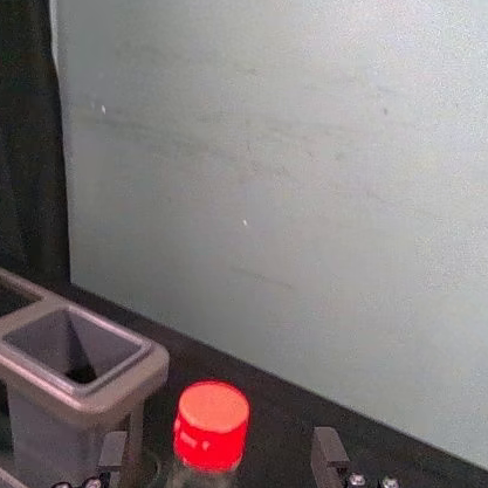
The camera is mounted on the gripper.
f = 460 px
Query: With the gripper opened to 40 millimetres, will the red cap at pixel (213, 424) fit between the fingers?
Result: yes
